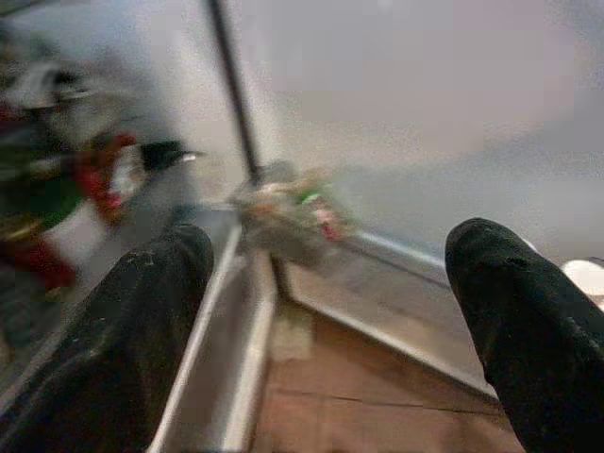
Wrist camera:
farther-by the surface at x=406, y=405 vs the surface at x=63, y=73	12.3 inches.
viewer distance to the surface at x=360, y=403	31.8 inches.
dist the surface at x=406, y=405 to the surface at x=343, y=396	5.1 inches.
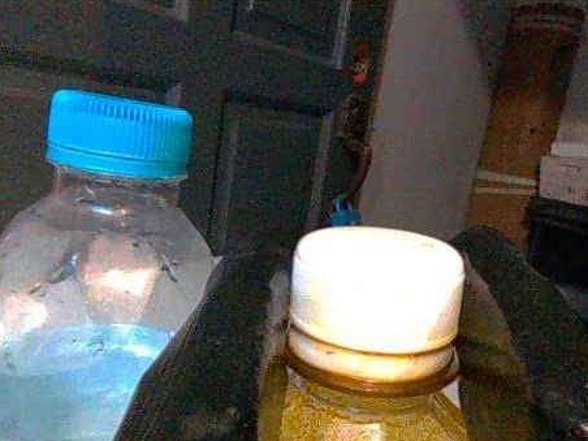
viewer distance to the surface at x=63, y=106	4.8 inches.
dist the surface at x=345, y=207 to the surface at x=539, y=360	37.0 inches.
